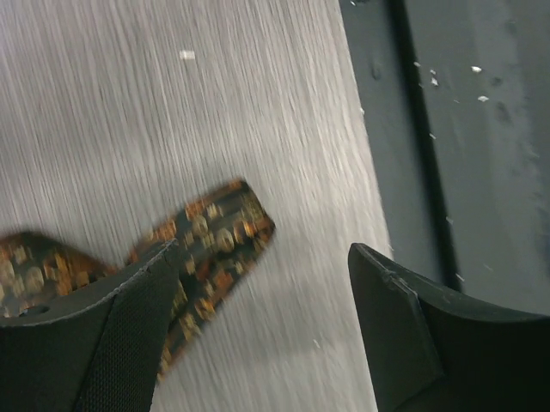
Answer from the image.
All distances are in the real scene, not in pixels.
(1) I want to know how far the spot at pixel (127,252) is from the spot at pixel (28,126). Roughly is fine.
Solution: About 9 centimeters.
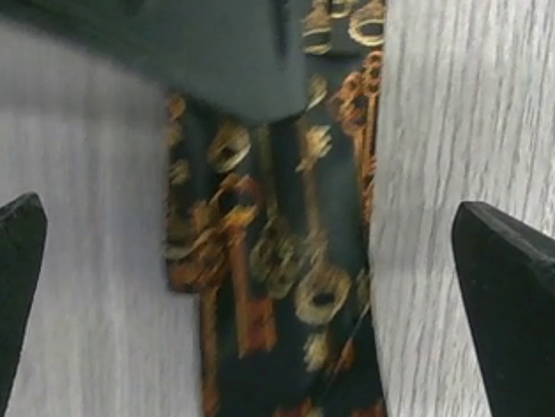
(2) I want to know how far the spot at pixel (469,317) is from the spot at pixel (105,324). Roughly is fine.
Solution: About 9 centimeters.
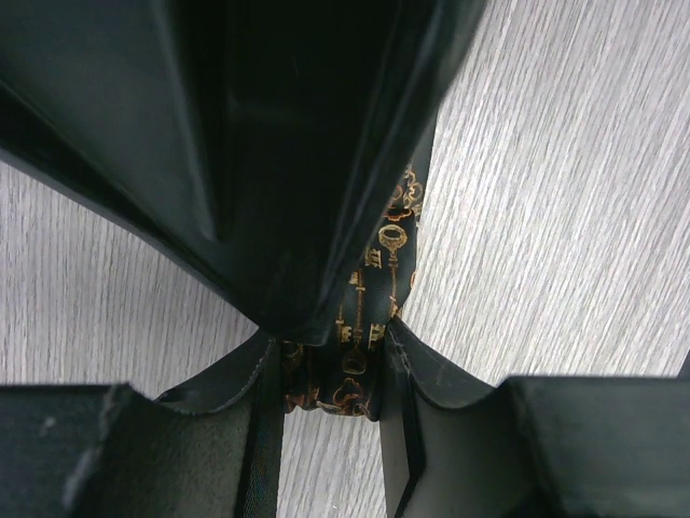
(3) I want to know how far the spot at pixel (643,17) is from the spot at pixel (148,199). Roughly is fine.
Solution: About 16 centimeters.
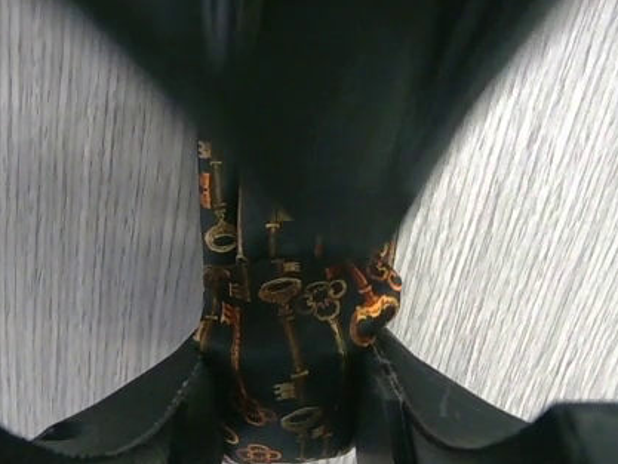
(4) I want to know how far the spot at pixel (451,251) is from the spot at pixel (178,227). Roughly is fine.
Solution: About 7 centimeters.
